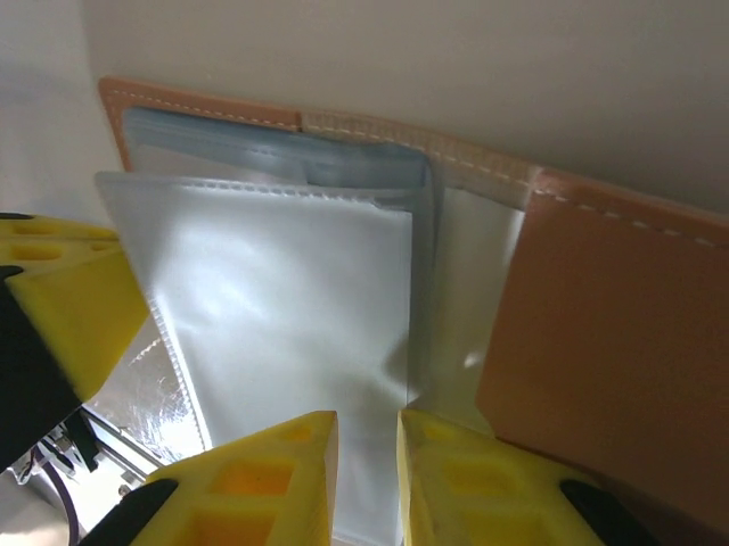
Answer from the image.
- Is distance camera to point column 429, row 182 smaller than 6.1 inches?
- yes
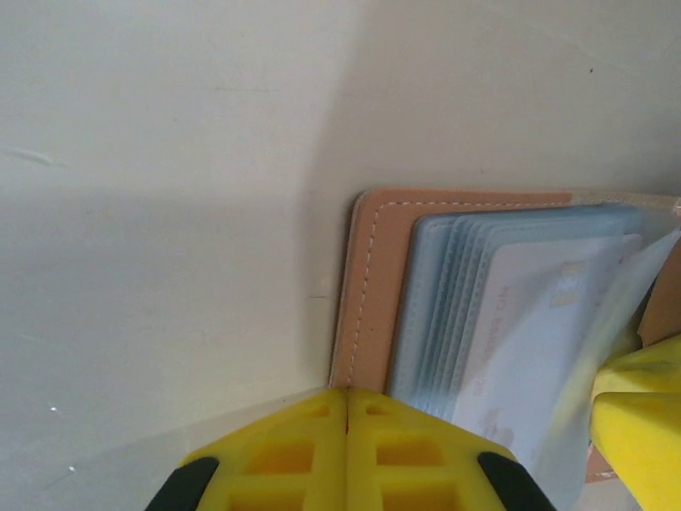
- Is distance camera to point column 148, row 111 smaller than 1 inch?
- no
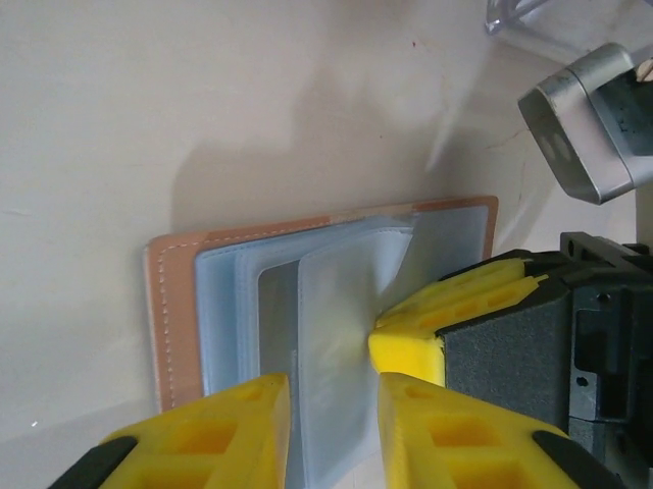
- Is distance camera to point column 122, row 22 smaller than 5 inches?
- yes
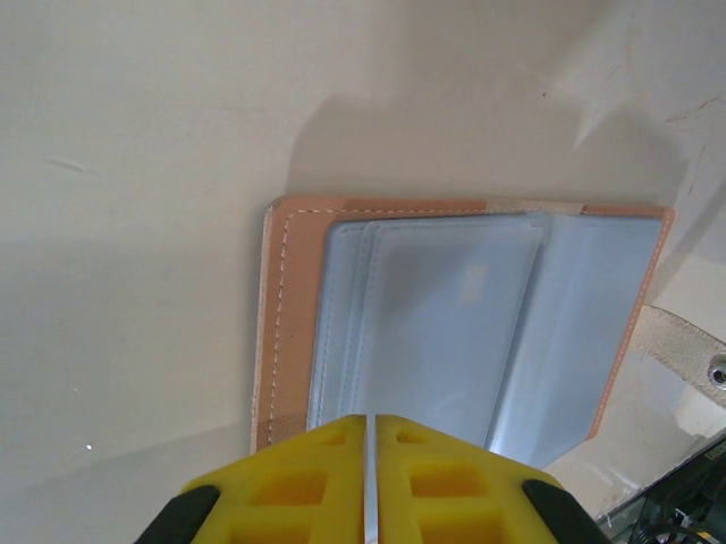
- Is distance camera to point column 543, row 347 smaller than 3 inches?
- no
